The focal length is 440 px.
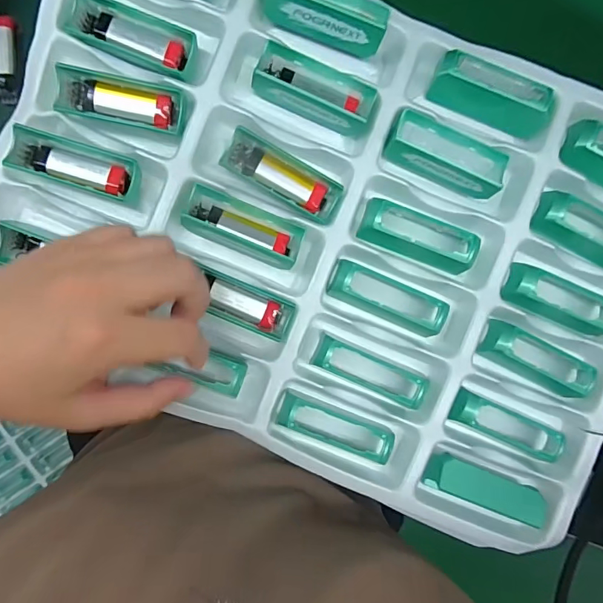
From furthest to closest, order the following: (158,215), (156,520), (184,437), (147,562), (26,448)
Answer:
(26,448) → (184,437) → (158,215) → (156,520) → (147,562)

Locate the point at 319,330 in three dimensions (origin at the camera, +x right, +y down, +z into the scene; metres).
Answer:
(0.011, 0.022, 0.319)

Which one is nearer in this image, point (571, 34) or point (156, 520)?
point (156, 520)

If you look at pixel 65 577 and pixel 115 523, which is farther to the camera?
pixel 115 523

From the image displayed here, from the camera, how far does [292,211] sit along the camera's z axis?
0.981ft

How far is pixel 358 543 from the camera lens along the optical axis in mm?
303

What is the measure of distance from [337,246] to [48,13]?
236mm

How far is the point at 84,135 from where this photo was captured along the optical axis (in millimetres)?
287

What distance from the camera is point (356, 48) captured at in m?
0.303

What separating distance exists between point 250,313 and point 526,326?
19.2 cm

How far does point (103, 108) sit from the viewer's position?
0.920ft

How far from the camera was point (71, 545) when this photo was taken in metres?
0.214

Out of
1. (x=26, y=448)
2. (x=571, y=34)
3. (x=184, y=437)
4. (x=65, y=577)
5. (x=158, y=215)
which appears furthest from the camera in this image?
(x=26, y=448)

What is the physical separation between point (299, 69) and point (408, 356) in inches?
8.07

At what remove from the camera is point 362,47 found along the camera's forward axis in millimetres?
302

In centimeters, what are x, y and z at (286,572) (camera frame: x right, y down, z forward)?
(-1.0, 15.7, 24.8)

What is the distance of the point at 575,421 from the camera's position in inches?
12.98

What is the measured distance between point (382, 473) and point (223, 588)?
136 mm

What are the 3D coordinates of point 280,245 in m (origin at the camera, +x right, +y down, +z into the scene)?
(-0.016, -0.036, 0.297)

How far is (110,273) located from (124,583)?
0.148m

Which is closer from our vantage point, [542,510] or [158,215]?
[158,215]

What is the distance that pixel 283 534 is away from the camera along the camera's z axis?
28.3 centimetres

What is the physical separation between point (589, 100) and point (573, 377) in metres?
0.194
